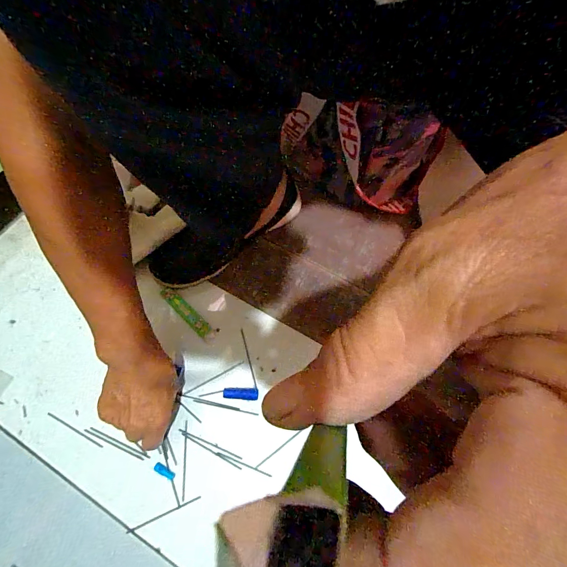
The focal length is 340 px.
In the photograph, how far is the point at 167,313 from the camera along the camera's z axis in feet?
1.615

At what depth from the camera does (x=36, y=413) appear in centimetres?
44.9

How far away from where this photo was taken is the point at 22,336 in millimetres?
495

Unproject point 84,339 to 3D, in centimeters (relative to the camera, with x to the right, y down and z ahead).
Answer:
(-29.0, 8.1, 49.2)

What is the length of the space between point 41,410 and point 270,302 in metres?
0.342

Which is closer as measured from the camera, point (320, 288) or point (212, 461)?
point (212, 461)

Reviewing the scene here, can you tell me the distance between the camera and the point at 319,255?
56.0cm

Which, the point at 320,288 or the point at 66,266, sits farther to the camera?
the point at 320,288

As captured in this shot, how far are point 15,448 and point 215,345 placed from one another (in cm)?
27.9

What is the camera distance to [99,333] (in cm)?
33.5

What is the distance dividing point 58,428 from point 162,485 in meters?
0.158

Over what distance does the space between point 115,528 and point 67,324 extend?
27.9cm

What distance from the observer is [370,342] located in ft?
0.249

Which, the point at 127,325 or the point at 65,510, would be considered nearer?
the point at 127,325

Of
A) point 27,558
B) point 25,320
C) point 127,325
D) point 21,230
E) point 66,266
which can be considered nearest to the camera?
point 66,266

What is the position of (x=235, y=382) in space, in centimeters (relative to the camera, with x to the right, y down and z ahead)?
(-6.6, 13.7, 46.6)

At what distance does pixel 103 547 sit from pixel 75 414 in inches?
6.25

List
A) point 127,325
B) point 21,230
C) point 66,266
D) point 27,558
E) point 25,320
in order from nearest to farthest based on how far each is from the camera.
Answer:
point 66,266, point 127,325, point 27,558, point 25,320, point 21,230

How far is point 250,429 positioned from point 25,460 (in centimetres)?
28.3

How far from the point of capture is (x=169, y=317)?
492mm

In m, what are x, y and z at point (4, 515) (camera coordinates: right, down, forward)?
(-0.331, 0.275, 0.400)

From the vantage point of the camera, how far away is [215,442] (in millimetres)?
438

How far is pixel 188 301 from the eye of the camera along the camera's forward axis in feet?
1.659
